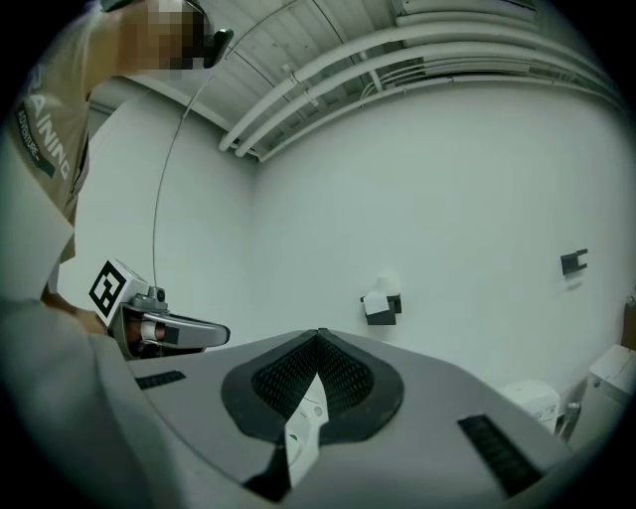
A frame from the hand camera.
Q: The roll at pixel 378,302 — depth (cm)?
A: Looks like 61.0 cm.
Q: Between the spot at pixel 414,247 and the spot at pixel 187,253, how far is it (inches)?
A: 56.5 in
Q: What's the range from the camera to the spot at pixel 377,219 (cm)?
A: 77.5 cm.
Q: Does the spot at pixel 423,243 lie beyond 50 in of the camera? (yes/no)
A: no
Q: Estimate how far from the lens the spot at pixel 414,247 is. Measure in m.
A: Depth: 0.654 m.
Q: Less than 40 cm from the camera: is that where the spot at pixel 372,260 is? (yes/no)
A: no
